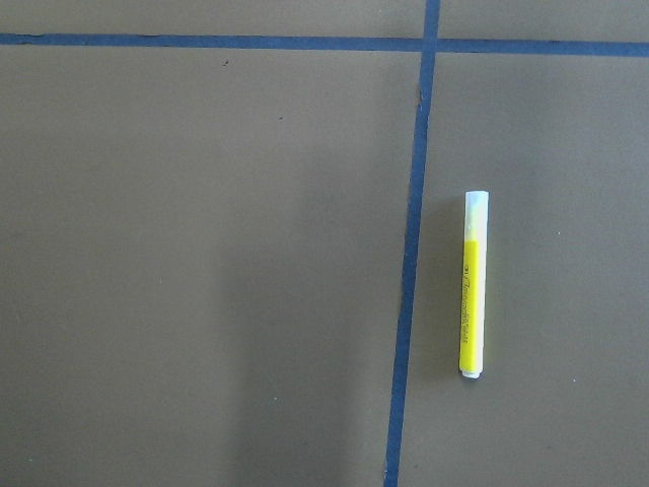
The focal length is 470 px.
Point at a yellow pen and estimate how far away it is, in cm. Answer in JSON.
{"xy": [477, 203], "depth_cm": 33.5}
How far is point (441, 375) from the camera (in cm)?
34.6
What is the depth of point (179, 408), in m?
0.38
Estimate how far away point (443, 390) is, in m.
0.35
